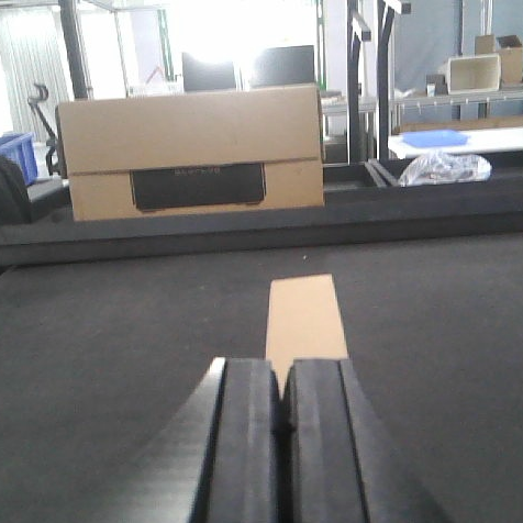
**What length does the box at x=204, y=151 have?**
46.0 cm

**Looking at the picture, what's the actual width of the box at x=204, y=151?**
21.1 cm

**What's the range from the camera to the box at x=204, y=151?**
97.5 cm

